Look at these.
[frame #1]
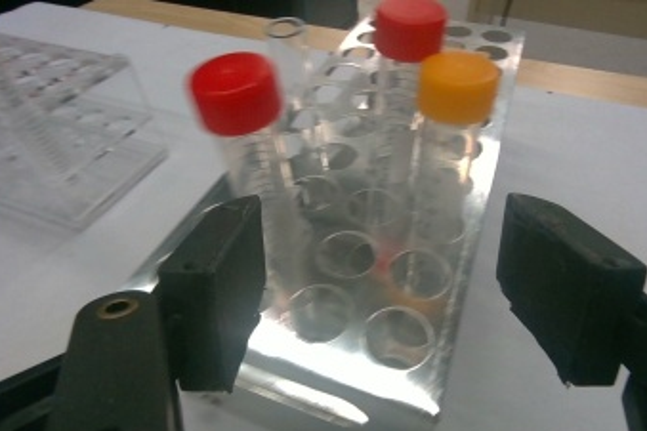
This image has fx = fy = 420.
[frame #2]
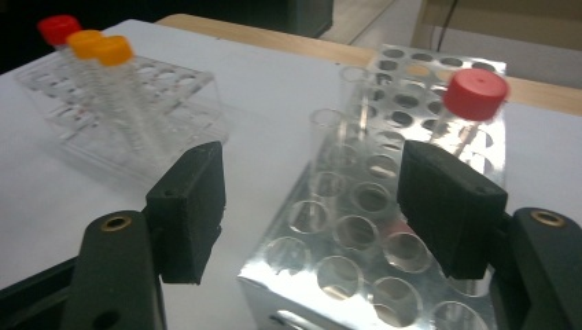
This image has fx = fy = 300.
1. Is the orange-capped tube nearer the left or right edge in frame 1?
right
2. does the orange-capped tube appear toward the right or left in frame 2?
left
